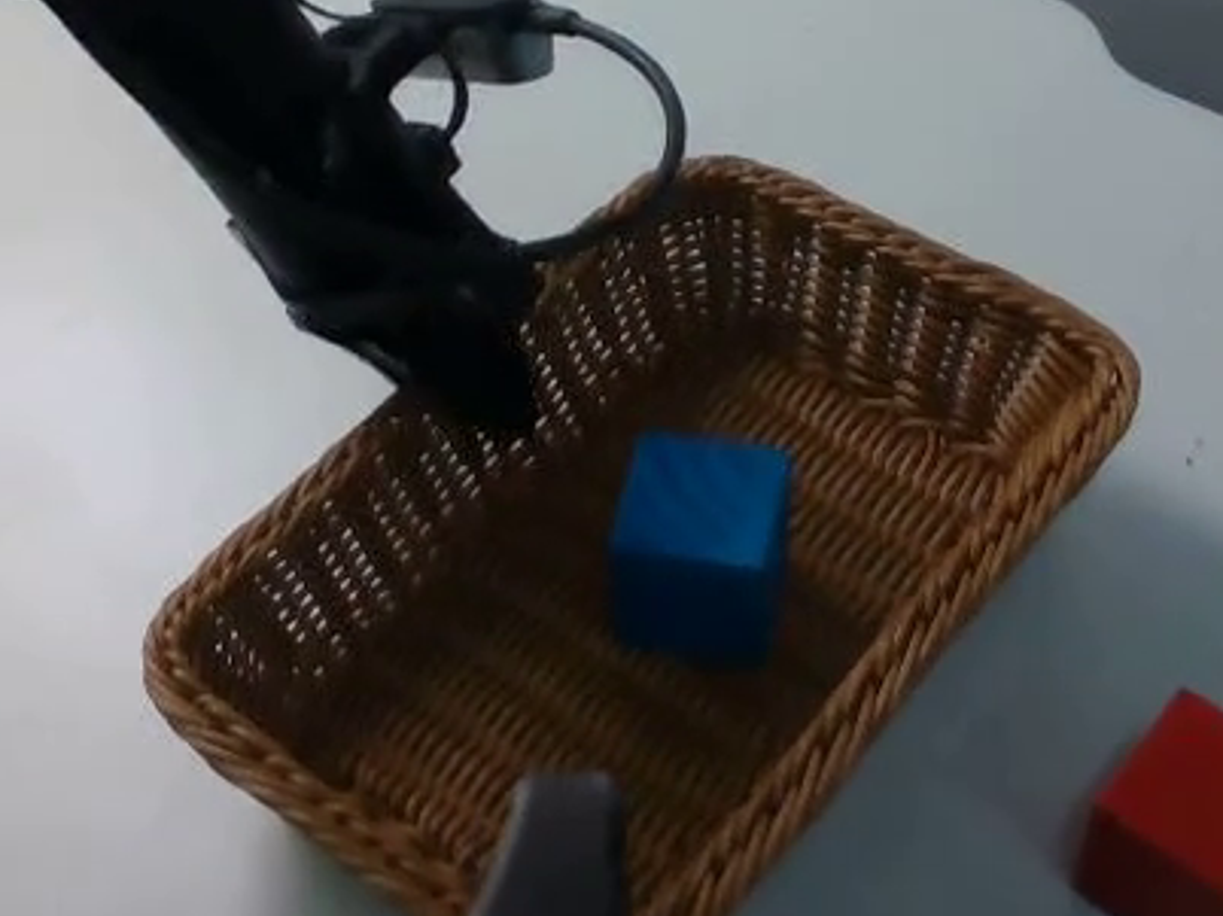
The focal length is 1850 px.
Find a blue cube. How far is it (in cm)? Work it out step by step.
Position in the image: (704, 546)
Edges: (683, 655), (714, 438)
Apparent size = sqrt((714 - 683)^2 + (655 - 438)^2) = 219 px
True size ≈ 7.0 cm
Distance from the camera = focal length * true size / apparent size = 1850 * 7.0 / 219 = 59.1 cm
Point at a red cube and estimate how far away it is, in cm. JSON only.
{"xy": [1206, 832], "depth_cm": 50.0}
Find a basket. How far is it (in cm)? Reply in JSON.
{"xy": [1017, 421], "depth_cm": 63.0}
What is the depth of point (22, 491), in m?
0.690
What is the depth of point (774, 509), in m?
0.570
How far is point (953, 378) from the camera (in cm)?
64.5
